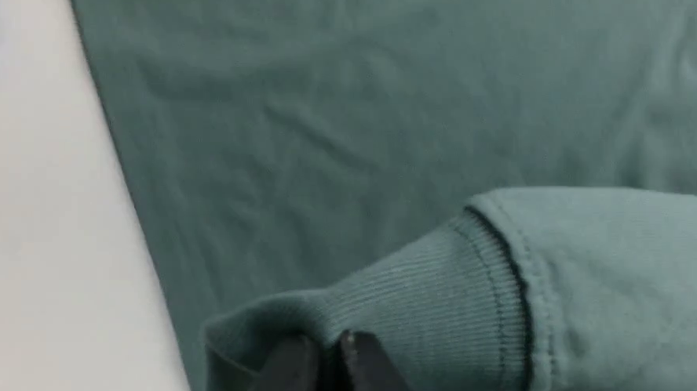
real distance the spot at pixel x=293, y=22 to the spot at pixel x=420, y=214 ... 4.8 inches
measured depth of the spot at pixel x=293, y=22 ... 14.4 inches
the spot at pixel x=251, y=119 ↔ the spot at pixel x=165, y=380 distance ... 5.3 inches
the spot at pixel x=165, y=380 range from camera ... 13.0 inches
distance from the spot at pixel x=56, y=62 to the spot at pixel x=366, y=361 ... 13.1 inches
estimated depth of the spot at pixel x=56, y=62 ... 14.8 inches
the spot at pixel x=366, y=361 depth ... 4.0 inches
